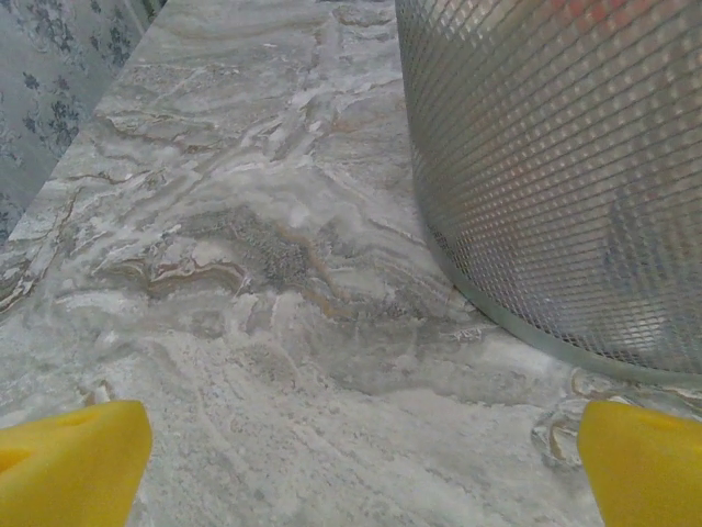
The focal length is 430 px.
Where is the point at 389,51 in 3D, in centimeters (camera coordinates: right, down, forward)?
(2.5, -15.9, 32.0)

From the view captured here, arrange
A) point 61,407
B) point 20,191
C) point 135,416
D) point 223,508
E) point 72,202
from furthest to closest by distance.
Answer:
point 20,191, point 72,202, point 61,407, point 223,508, point 135,416

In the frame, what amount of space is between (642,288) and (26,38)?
1.420 ft

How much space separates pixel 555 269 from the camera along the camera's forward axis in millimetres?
136

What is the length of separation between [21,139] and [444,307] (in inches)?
13.53

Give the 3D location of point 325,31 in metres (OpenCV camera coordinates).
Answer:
(-0.025, -0.189, 0.347)

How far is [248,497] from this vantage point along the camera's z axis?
0.167 meters

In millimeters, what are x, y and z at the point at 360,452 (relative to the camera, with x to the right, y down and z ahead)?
(2, 75, 171)

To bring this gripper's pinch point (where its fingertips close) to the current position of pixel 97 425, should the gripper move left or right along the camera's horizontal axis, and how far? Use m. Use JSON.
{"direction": "left", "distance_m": 0.049}

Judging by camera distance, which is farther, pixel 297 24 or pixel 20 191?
pixel 297 24

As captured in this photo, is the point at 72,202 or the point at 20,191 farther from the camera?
the point at 20,191

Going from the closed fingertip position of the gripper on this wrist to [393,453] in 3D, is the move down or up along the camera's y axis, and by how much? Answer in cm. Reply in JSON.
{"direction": "down", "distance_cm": 4.0}

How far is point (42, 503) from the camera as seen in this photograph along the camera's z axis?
6.5 centimetres

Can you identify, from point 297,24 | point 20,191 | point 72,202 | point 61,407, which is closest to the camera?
point 61,407

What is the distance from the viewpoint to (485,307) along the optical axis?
190mm

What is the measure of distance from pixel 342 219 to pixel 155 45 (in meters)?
0.268

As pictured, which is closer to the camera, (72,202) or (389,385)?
(389,385)

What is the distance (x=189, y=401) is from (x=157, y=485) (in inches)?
1.36

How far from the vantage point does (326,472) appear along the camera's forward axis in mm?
169

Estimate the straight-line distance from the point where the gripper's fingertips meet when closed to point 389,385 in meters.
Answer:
0.094

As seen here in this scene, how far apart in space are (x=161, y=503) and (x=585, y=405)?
173mm

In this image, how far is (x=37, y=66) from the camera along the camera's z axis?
13.29 inches

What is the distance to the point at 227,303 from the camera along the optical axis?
216 mm

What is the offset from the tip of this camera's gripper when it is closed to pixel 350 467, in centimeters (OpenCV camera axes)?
(-0.4, 4.5, 7.6)

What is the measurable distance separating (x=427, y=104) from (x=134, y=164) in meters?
0.220

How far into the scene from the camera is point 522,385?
0.584ft

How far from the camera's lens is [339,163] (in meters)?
0.262
